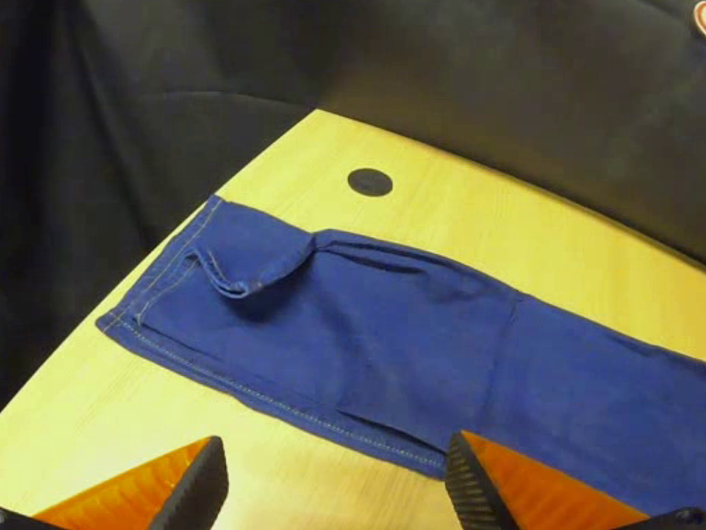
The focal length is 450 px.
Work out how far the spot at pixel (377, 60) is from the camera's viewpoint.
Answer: About 49.2cm.
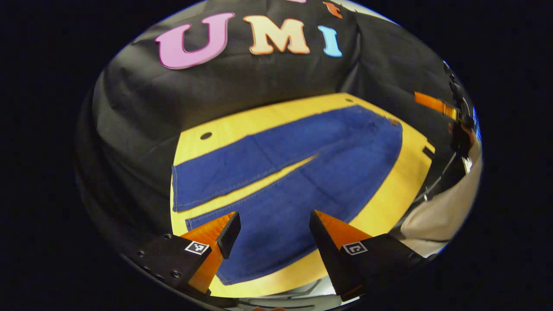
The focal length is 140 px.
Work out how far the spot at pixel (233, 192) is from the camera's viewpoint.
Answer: About 27.9cm.
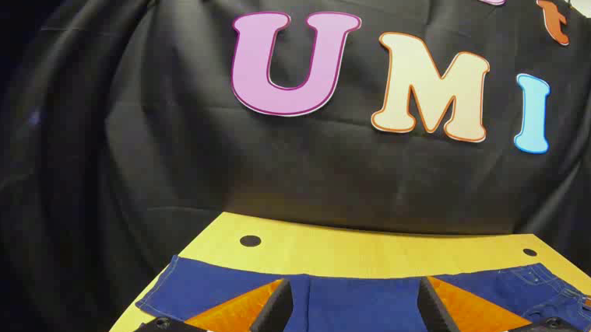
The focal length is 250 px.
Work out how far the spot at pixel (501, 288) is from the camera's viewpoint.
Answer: About 34.8cm.
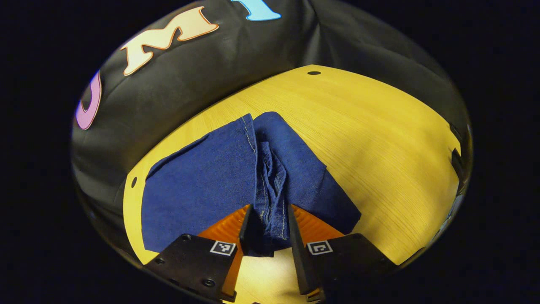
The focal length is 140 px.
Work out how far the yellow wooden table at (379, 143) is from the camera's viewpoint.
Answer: About 18.4cm.
